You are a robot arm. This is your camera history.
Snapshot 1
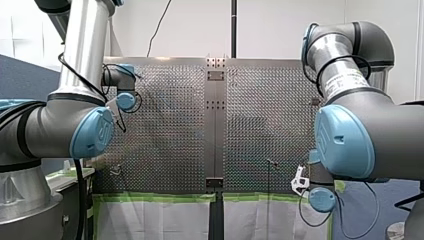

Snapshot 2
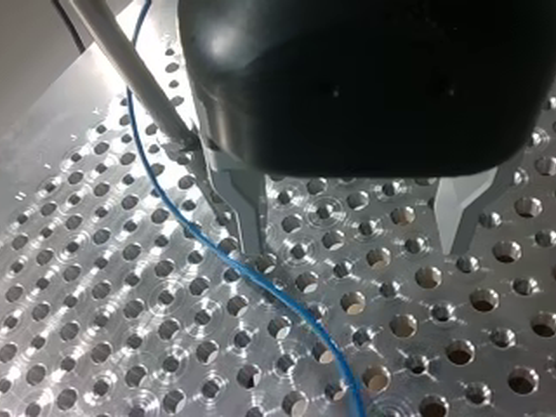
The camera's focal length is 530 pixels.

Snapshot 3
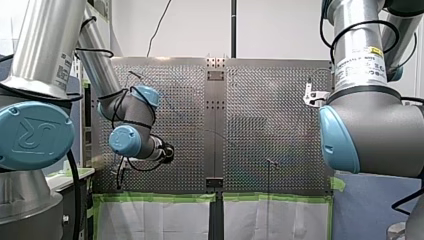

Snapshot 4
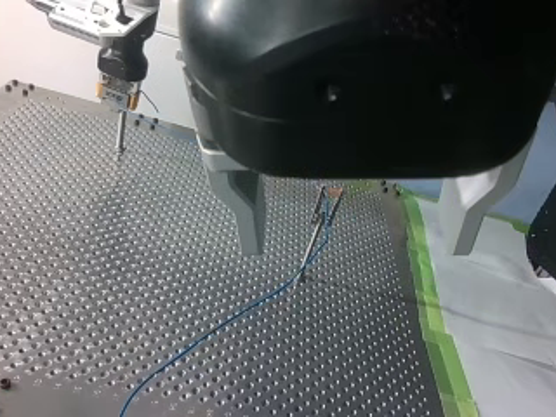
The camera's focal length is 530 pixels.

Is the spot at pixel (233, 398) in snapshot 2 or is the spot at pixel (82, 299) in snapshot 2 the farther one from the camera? spot at pixel (82, 299) in snapshot 2
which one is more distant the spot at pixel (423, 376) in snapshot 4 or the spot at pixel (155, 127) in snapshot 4 spot at pixel (155, 127) in snapshot 4
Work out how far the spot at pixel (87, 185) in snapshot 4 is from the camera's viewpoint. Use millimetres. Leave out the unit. 864
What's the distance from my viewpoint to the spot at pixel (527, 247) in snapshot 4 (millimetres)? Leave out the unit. 1117
